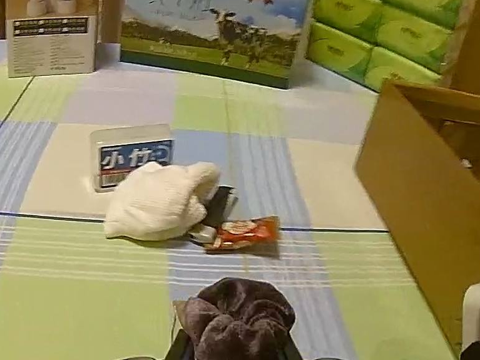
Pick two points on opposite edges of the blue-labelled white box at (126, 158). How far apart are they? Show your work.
Real size ~ 8.2 cm
Edges: (90, 161), (172, 156)
Size in the image = sqrt((172 - 90)**2 + (161 - 156)**2) = 82 px
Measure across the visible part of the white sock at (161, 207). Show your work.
Real size ~ 6.9 cm
Edges: (161, 165), (161, 241)
Size in the image = 241 - 165 = 76 px
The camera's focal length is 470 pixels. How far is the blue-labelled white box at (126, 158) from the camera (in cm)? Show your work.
Depth = focal length * real size / size in the image = 470 * 8.2 / 82 = 47.0 cm
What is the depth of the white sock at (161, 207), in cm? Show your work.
Depth = focal length * real size / size in the image = 470 * 6.9 / 76 = 42.7 cm
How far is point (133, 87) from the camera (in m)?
0.643
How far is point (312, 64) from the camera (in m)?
0.829
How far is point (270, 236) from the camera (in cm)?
42.4
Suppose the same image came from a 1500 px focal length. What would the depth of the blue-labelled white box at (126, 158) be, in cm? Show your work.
Depth = focal length * real size / size in the image = 1500 * 8.2 / 82 = 150.0 cm
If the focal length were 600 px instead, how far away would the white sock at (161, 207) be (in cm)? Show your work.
Depth = focal length * real size / size in the image = 600 * 6.9 / 76 = 54.5 cm
